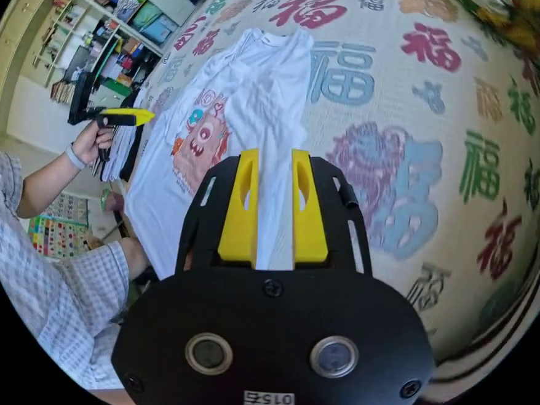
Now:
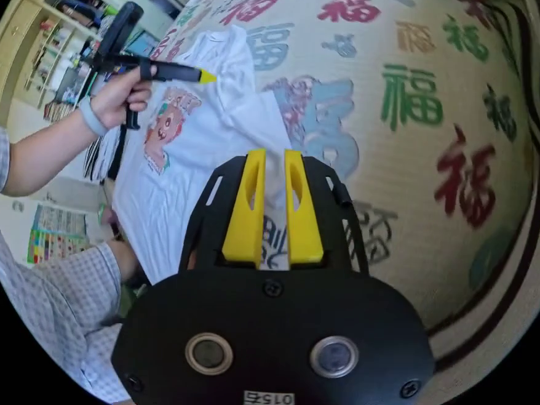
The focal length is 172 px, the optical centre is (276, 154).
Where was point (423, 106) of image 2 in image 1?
[488, 180]
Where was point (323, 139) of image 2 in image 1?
[412, 206]
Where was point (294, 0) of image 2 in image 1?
[368, 17]
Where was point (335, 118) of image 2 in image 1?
[425, 185]
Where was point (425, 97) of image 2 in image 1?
[490, 171]
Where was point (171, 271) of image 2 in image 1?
hidden
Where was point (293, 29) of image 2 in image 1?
[375, 56]
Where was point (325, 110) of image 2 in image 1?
[417, 174]
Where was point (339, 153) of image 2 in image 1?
[422, 221]
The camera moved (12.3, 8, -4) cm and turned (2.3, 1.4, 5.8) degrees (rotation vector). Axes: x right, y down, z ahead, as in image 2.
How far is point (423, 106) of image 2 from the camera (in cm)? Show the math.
Same point in image 1: (488, 180)
Lens distortion: too large to triangulate
Depth: about 18.3 cm
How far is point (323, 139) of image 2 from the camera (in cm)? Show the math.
Same point in image 1: (412, 206)
Lens distortion: too large to triangulate
Depth: about 22.9 cm
